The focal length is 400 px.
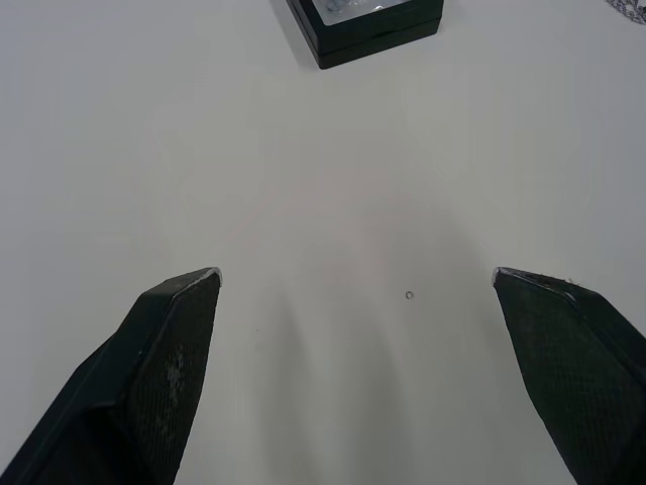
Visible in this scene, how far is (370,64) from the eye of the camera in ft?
0.69

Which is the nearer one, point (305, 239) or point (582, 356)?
point (582, 356)

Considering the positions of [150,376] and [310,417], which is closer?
[150,376]

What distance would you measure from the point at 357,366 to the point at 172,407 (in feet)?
0.30

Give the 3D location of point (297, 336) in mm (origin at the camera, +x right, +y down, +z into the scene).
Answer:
(-10, 37, 154)

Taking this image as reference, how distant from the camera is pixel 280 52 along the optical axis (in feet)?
0.71

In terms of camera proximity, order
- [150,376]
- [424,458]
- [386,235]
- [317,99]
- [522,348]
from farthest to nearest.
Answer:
[317,99] > [386,235] > [424,458] > [522,348] > [150,376]

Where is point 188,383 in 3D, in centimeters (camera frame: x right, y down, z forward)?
(-2.6, 2.7, 7.5)

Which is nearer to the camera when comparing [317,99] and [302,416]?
[302,416]

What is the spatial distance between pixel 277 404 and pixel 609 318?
4.36 inches

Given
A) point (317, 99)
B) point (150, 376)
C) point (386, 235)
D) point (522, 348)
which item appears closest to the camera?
point (150, 376)

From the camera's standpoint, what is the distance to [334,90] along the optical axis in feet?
0.67

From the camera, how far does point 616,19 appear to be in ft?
0.68

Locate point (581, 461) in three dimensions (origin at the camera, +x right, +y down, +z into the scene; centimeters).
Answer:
(4.5, 3.8, 6.8)

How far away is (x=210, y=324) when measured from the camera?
9.3 cm

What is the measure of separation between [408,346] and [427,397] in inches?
0.75

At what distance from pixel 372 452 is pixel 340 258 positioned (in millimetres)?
72

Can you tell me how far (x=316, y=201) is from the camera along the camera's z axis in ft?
0.58

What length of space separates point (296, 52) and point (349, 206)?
0.331ft

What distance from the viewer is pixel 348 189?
178 millimetres

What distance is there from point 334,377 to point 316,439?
0.02m

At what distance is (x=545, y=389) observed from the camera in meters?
0.08

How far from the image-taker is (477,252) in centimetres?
15.9
